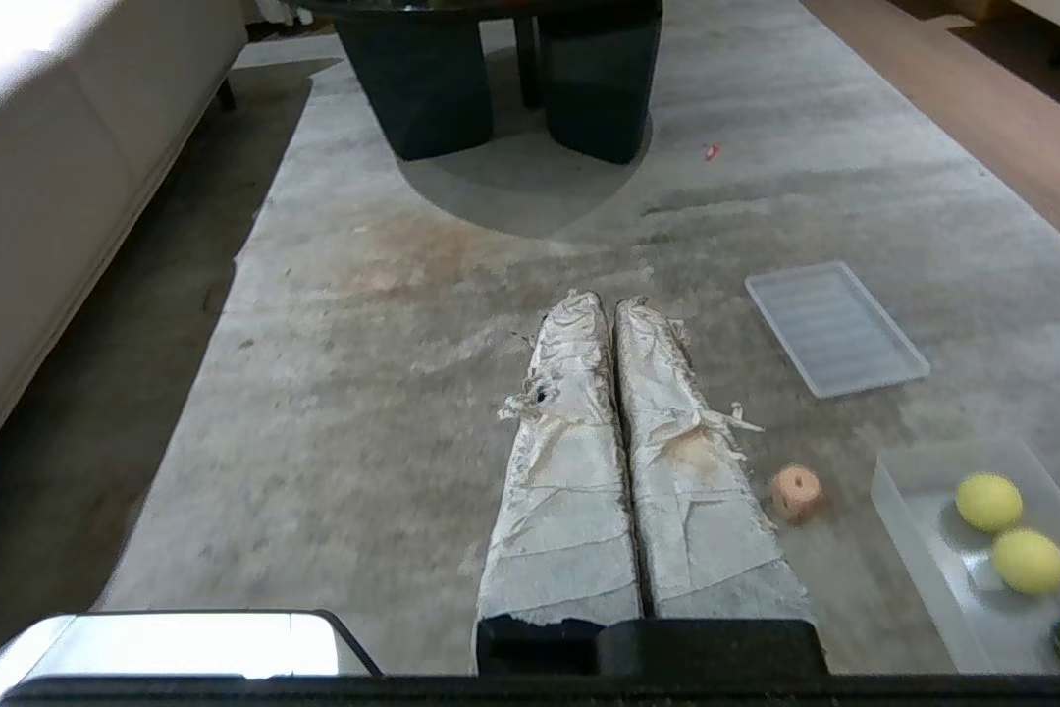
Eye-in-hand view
what's the real distance the sofa to the smooth round-cornered beige die
I need it in cm. Format: JSON
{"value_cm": 127.4}
depth of the sofa
I need it in cm. Format: JSON
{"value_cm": 94.1}
how wide would u say the smooth round-cornered beige die is
I need it in cm. Format: JSON
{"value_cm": 6.8}
